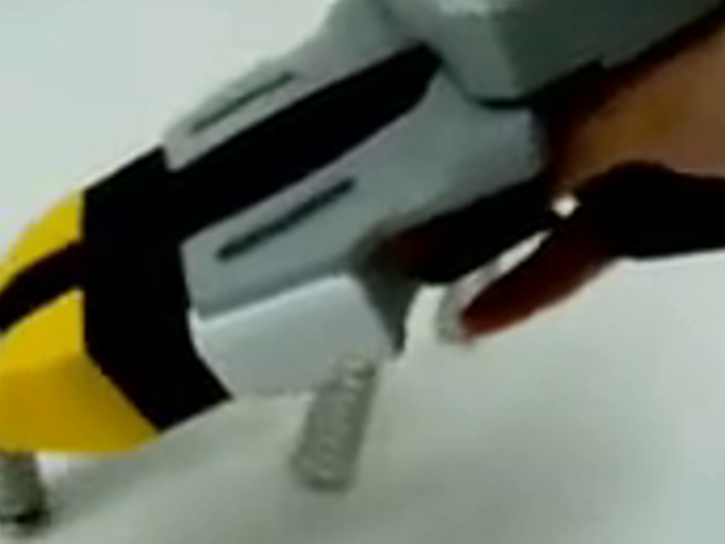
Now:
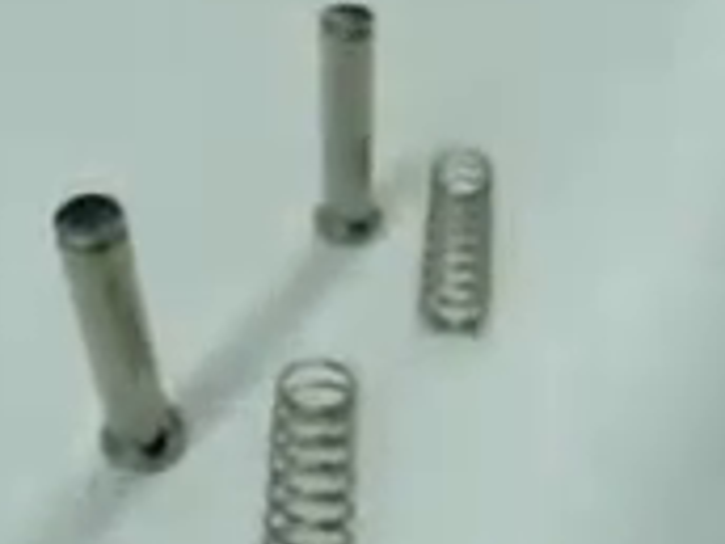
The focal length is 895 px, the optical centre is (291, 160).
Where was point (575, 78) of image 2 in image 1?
hidden
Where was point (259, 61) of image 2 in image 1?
hidden
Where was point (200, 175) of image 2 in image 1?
hidden
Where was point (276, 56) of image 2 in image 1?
hidden
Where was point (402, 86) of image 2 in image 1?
hidden
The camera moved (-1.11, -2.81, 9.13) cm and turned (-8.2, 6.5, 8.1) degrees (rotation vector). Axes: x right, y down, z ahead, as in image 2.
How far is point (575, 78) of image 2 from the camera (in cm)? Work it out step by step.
Same point in image 1: hidden, so can't triangulate
Depth ≈ 27.6 cm
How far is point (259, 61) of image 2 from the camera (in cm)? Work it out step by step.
Same point in image 1: hidden, so can't triangulate
Depth ≈ 29.2 cm
